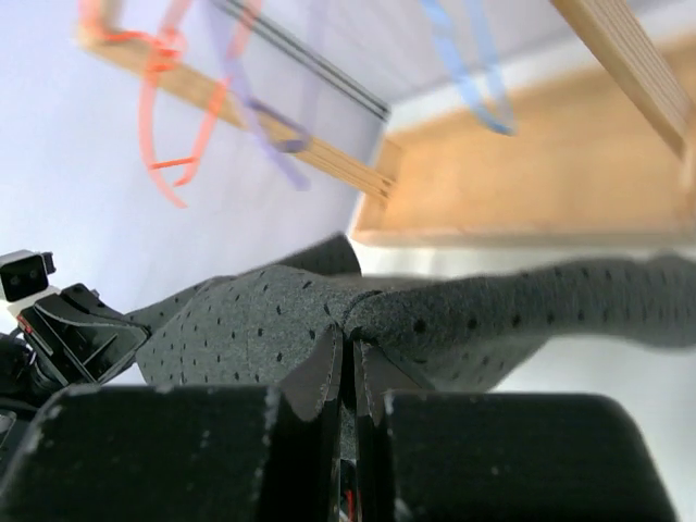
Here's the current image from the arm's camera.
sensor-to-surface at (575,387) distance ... 49 cm
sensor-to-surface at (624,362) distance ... 46 cm
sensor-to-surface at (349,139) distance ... 101 cm
